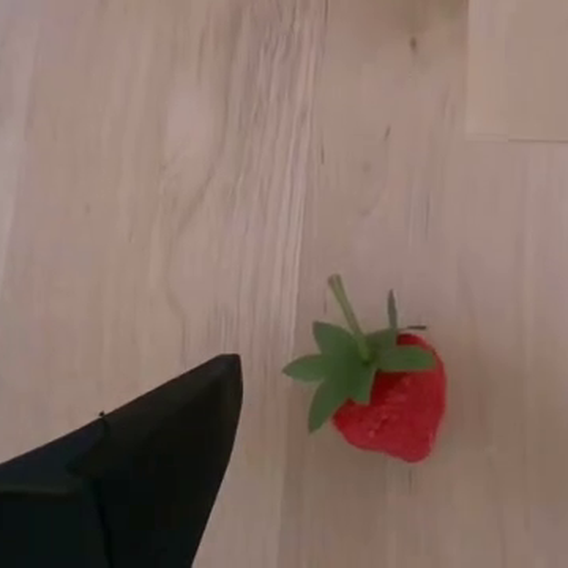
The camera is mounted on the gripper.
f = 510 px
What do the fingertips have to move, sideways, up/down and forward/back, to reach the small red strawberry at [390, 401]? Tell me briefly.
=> Should be 0.3 cm left, 1.0 cm down and 0.4 cm forward.
